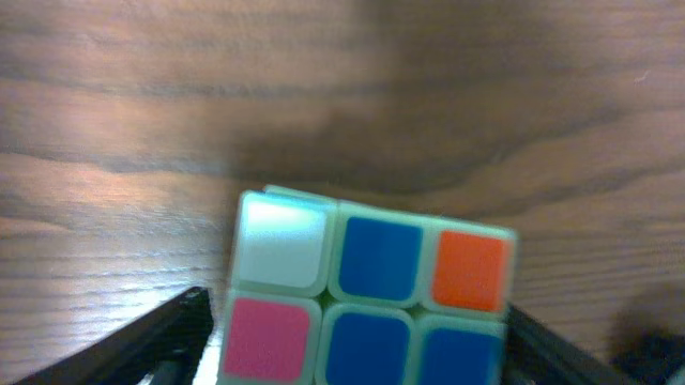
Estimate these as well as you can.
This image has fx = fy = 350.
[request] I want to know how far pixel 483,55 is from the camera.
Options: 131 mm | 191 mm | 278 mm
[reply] 131 mm
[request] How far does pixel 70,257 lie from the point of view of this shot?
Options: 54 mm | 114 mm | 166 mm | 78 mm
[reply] 114 mm
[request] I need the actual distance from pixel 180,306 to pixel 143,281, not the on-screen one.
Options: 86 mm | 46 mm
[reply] 46 mm
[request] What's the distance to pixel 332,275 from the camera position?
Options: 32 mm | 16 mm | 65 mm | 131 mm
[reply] 65 mm
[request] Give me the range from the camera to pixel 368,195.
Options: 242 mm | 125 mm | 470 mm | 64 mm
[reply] 125 mm
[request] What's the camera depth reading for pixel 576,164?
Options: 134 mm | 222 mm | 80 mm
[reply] 134 mm
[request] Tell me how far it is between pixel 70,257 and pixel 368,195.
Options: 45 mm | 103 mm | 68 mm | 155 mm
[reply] 103 mm
